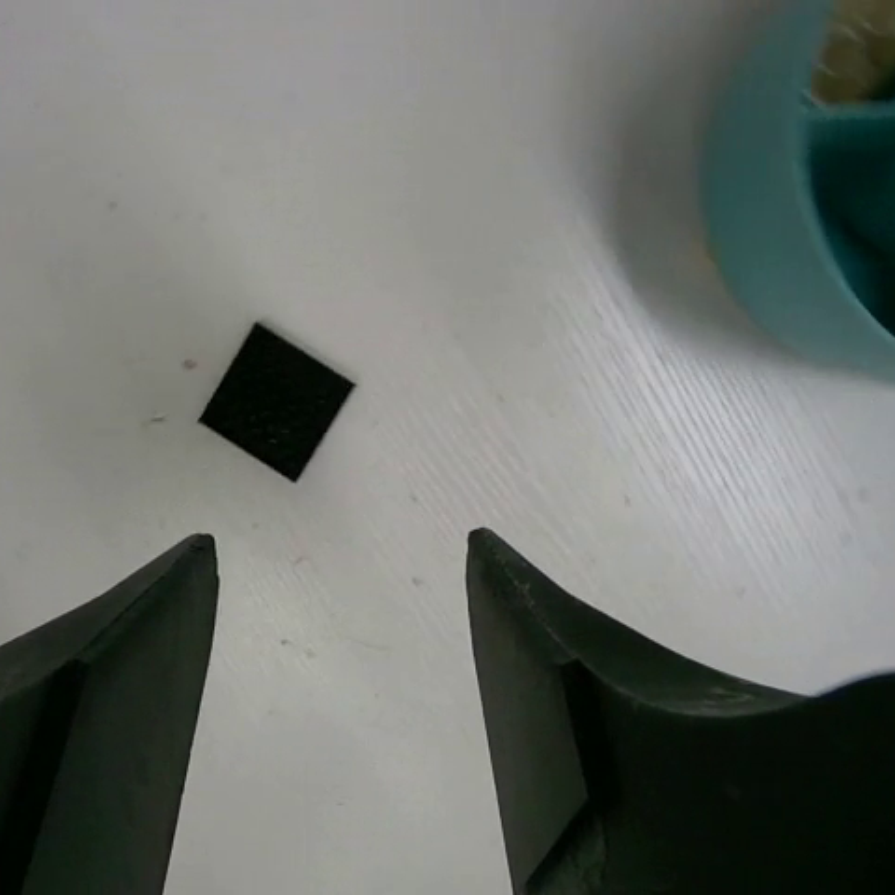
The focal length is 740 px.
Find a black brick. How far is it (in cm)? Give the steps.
Location: (275, 399)
Edges: (226, 372), (325, 432)
Apparent span = √((325 − 226)² + (432 − 372)²) = 116 px
Physical span ≈ 4.7 cm
Depth = focal length × physical span ÷ apparent span = 740 × 4.7 ÷ 116 = 30.0 cm
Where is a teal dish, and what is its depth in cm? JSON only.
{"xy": [772, 224], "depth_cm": 20.1}
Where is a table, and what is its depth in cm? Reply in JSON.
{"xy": [45, 224], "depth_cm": 30.0}
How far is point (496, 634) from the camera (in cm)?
11.7
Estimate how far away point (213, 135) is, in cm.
28.8
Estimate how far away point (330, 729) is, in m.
0.322
